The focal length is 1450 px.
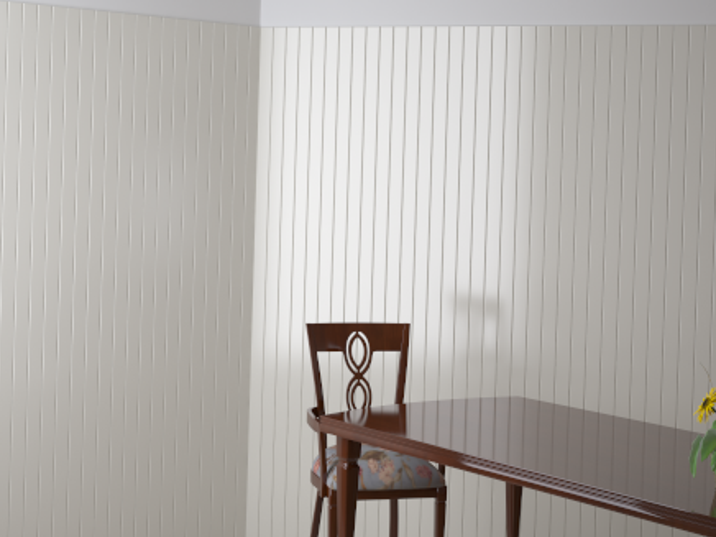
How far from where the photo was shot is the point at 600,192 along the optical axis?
496 cm

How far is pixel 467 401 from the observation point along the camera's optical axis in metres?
4.25

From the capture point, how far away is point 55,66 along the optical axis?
4883 millimetres

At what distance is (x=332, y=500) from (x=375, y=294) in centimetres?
122

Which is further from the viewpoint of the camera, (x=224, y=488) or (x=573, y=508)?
(x=224, y=488)

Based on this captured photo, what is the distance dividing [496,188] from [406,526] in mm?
1260

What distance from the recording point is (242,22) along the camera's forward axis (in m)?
5.33

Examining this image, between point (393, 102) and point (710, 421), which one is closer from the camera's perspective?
point (710, 421)

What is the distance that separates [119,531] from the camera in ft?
17.0

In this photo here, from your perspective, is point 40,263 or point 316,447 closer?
point 40,263

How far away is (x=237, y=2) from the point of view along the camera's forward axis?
5310mm

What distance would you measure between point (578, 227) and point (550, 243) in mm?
114

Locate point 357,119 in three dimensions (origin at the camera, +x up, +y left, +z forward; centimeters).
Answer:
(54, 0, 525)

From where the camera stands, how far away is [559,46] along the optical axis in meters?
4.98

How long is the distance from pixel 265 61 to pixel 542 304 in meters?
1.37

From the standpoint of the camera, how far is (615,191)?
4936mm

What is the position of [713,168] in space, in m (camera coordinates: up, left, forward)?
(0.34, -1.19, 4.82)

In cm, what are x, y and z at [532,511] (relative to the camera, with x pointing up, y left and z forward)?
(-84, -61, 510)

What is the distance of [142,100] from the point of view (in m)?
5.09

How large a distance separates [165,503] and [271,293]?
847 millimetres

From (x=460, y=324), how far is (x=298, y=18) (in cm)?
127
